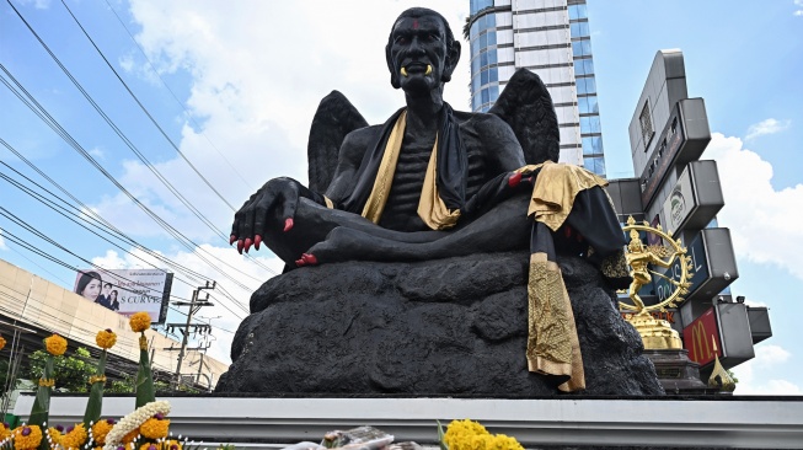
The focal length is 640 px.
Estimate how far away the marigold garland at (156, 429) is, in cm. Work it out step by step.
Opposite edges: (139, 427), (169, 427)
Physical size ≈ 7.5 cm
Size in pixels = 169 - 139 = 30 px
Depth = focal length × physical size / size in pixels = 640 × 7.5 / 30 = 160.0 cm
